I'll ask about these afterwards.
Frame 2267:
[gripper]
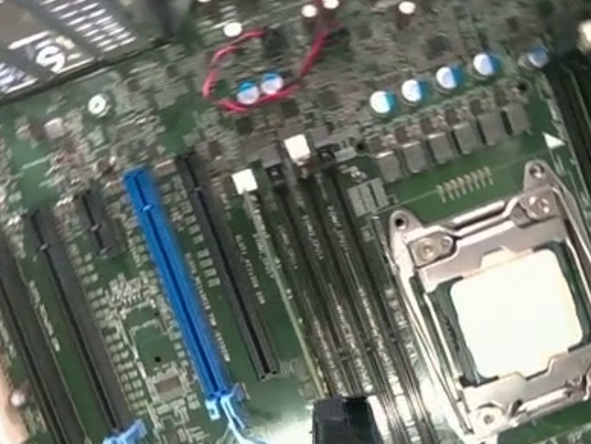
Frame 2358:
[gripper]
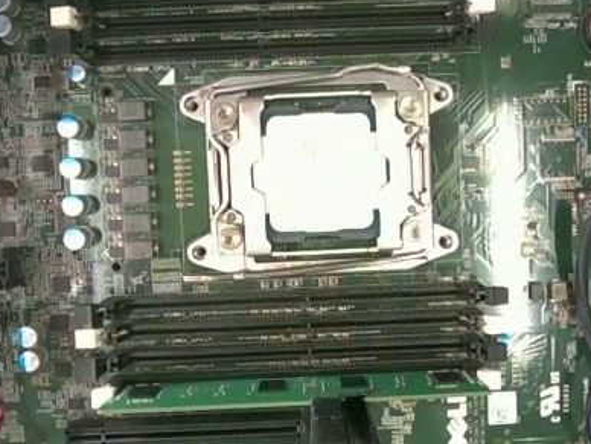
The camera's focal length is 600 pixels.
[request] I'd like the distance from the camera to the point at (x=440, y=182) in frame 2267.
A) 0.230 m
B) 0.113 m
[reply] A
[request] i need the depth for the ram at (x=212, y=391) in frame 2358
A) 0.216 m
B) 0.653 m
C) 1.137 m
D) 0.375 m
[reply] A
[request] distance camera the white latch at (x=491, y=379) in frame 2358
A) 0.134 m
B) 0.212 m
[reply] B
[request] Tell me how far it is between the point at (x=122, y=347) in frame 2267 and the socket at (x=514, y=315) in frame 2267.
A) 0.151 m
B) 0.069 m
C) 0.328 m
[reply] A
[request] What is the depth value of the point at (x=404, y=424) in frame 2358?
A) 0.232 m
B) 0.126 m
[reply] A
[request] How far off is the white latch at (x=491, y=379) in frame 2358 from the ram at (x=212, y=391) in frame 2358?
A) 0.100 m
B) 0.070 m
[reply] A
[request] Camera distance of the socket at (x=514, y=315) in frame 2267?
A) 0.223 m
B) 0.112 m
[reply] A
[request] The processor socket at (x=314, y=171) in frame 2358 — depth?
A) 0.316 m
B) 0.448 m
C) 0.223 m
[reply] C
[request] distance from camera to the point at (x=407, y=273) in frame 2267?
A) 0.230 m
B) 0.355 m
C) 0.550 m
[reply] A
